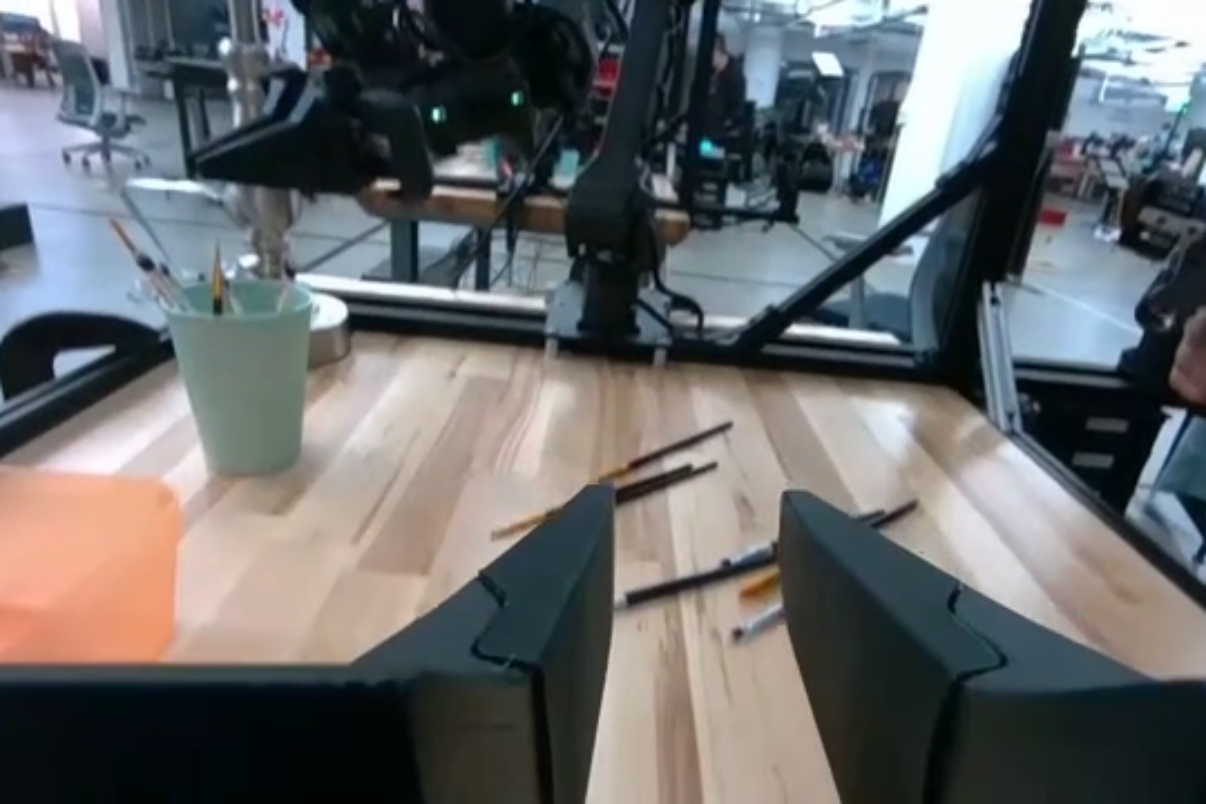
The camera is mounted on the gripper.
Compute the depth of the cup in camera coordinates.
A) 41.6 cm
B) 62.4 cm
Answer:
A)
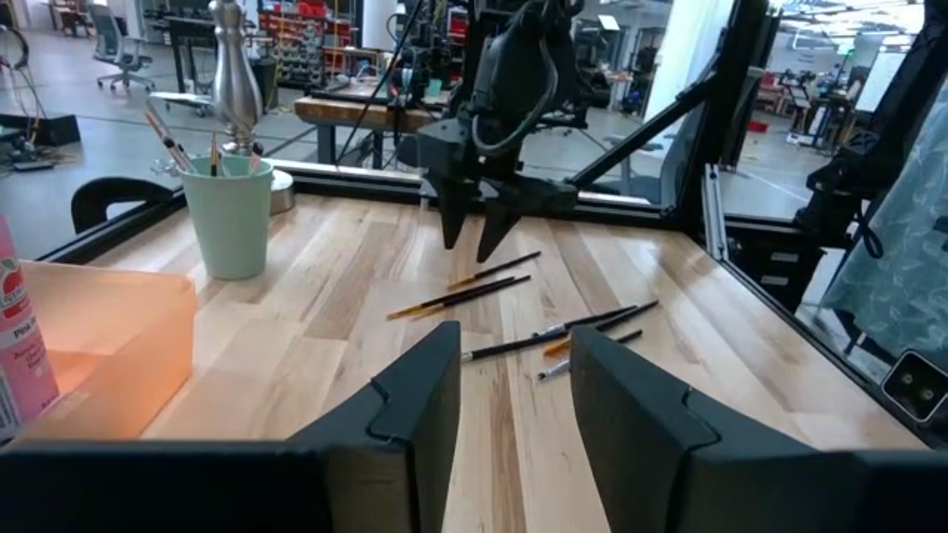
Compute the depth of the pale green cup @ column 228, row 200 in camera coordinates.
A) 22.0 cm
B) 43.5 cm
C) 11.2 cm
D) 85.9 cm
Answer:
B)
